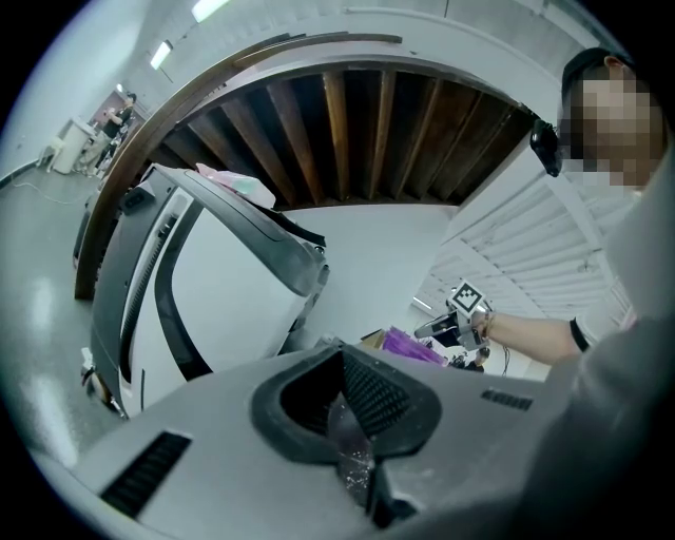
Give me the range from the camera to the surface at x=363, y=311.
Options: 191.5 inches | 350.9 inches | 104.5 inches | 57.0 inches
57.0 inches
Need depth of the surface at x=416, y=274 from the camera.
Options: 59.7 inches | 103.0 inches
59.7 inches
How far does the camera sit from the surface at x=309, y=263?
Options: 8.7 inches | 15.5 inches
15.5 inches
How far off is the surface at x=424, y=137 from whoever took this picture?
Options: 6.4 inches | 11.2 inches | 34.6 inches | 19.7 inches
34.6 inches
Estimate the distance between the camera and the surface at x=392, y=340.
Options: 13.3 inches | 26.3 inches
13.3 inches
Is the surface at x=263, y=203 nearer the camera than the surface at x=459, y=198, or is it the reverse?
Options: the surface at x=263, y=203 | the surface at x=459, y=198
the surface at x=263, y=203
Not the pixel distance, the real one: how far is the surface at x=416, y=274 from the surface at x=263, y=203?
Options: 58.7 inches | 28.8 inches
58.7 inches
